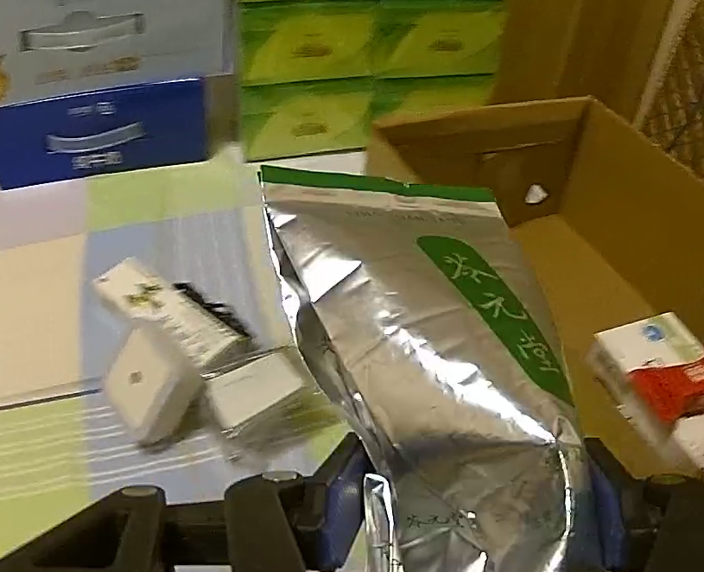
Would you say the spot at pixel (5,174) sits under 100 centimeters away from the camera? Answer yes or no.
yes
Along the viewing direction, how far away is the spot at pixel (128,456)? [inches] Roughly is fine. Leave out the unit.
15
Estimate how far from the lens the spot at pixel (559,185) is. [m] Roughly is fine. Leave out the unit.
0.57
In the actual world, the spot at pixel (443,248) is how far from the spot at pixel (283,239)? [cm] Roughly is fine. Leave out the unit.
4
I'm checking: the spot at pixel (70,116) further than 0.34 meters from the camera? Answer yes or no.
yes
